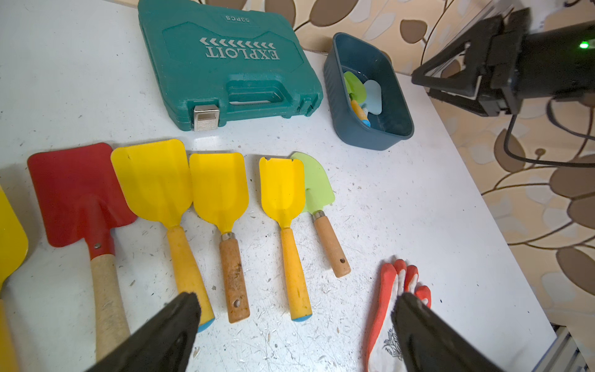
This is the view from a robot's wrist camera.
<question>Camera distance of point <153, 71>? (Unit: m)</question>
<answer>about 0.308 metres</answer>
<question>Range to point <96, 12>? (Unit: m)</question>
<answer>about 0.307 metres</answer>
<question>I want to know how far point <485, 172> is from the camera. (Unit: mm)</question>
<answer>about 600 millimetres</answer>
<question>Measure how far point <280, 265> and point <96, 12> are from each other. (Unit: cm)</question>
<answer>about 43.8 centimetres</answer>
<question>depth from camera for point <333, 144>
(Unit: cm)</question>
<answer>about 40.1 centimetres</answer>
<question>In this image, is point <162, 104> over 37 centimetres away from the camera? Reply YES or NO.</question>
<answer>NO</answer>
